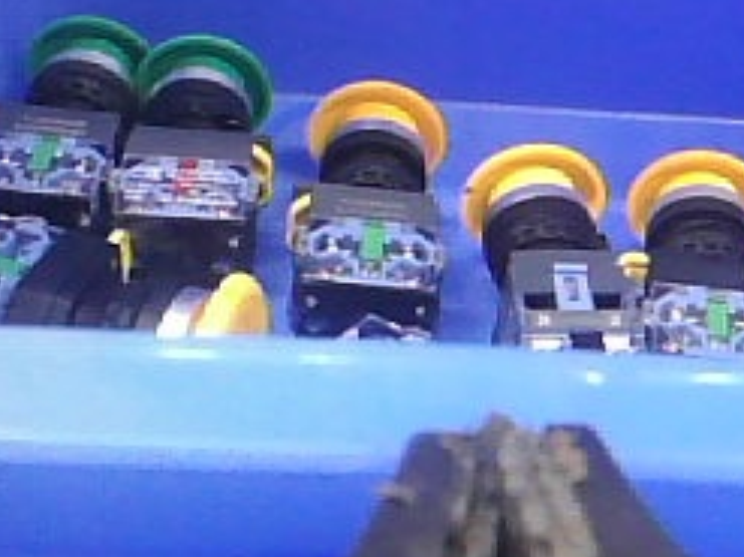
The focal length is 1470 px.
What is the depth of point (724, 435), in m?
0.129
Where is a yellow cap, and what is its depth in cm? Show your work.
Location: (522, 167)
Endpoints: (465, 196), (602, 175)
Apparent span = sqrt((602 - 465)^2 + (196 - 175)^2) = 139 px
Physical span: about 3.7 cm
Distance = focal length * physical span / apparent span = 1470 * 3.7 / 139 = 39.1 cm
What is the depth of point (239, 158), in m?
0.385
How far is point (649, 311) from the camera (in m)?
0.359
